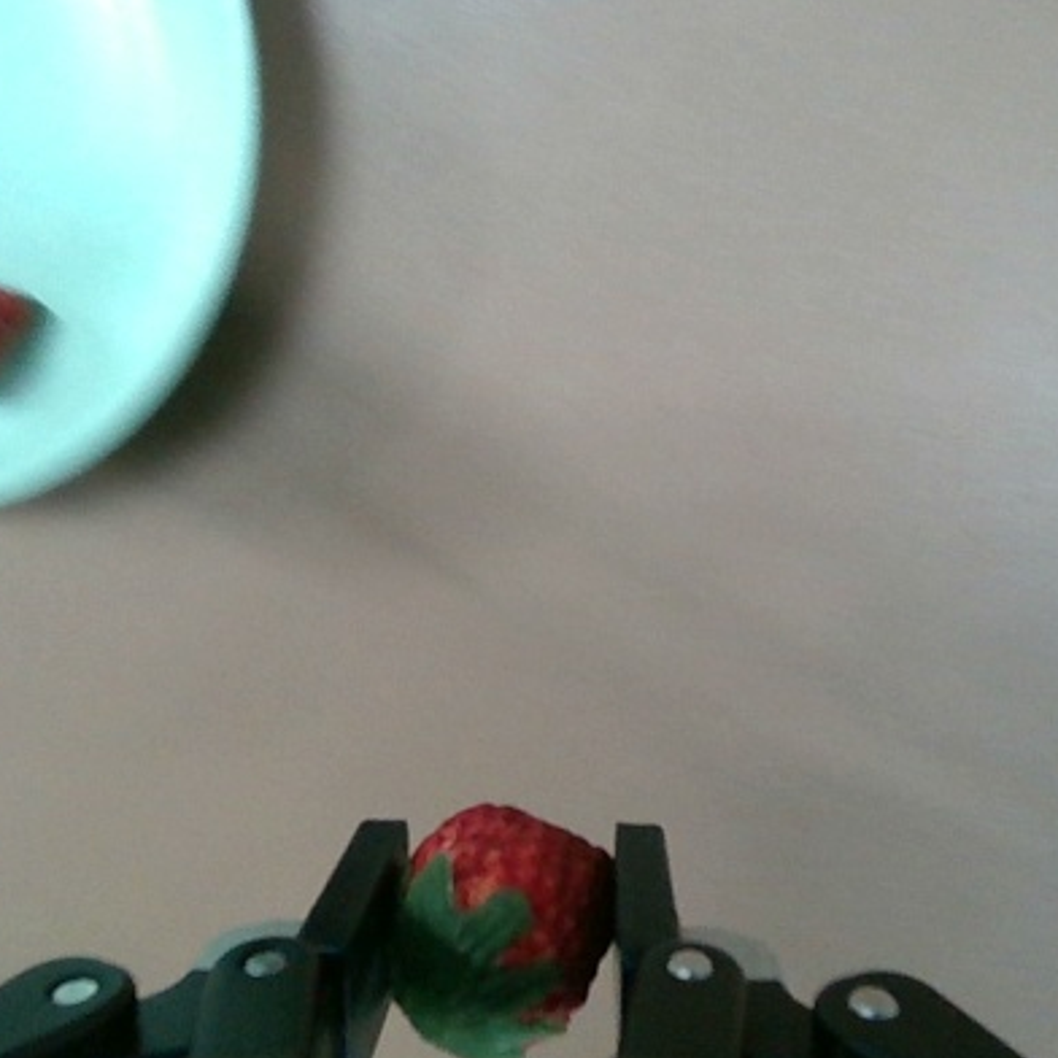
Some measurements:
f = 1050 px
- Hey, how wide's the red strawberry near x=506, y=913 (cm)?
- It measures about 2.7 cm.
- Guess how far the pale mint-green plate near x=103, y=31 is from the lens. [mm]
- The camera is 237 mm from the pale mint-green plate near x=103, y=31.
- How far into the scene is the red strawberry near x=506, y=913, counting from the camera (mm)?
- 131 mm or so.
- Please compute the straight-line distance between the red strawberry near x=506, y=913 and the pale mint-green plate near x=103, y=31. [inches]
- It comes to 8.5 in.
